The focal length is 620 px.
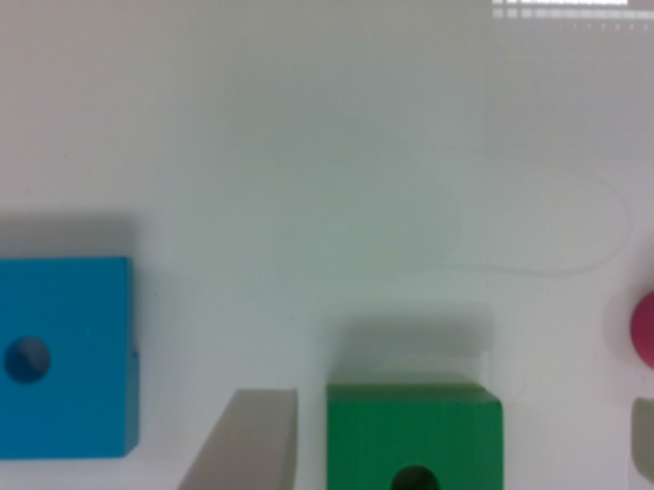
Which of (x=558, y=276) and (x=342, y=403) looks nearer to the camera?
(x=342, y=403)

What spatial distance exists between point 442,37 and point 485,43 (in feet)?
0.056

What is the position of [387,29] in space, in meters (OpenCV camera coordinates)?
(0.023, -0.084, 0.246)

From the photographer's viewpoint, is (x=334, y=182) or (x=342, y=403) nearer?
(x=342, y=403)

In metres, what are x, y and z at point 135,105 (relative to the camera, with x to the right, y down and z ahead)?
(-0.074, -0.053, 0.242)

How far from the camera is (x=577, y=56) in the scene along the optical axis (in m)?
0.247

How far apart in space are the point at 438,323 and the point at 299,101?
0.102 metres

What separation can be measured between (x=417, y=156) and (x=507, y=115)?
39 millimetres

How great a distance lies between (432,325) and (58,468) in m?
0.152

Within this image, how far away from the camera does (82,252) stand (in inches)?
9.46

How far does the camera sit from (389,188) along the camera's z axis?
0.799 ft

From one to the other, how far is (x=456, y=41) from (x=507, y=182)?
0.059 m

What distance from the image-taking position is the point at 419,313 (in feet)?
0.796

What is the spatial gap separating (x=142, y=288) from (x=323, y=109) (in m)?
0.098

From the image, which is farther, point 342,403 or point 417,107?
point 417,107

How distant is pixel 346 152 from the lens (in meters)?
0.244

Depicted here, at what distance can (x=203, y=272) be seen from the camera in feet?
0.791

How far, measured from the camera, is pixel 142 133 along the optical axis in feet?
0.794

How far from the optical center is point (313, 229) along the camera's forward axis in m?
0.243

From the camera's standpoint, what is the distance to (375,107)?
9.62 inches

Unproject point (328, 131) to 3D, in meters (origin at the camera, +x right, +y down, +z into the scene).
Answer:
(0.000, -0.044, 0.244)
